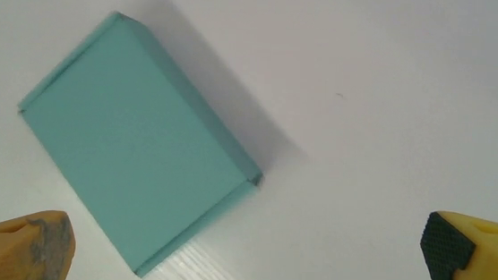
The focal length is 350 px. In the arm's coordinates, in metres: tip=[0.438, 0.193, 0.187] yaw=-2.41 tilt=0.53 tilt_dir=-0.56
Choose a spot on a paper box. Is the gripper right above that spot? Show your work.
Paper box: pixel (135, 145)
Where the gripper would land: (284, 160)
Offset right in the picture ≈ -0.094 m
Offset up in the picture ≈ 0.014 m
Picture right, in the arm's axes = (cos(yaw), sin(yaw)) = (cos(-2.41), sin(-2.41)) = (-0.744, -0.668)
Picture up, in the arm's axes = (-sin(yaw), cos(yaw)) = (0.668, -0.744)
Move = offset right · picture right + offset up · picture up = -0.094 · (-0.744, -0.668) + 0.014 · (0.668, -0.744) = (0.079, 0.052) m
Goal = tip + move = (0.438, 0.193) + (0.079, 0.052) = (0.517, 0.245) m
Length of the move = √(0.079² + 0.052²) = 0.095 m
Lined up (within 0.02 m)? 0.095 ≥ 0.02, so no
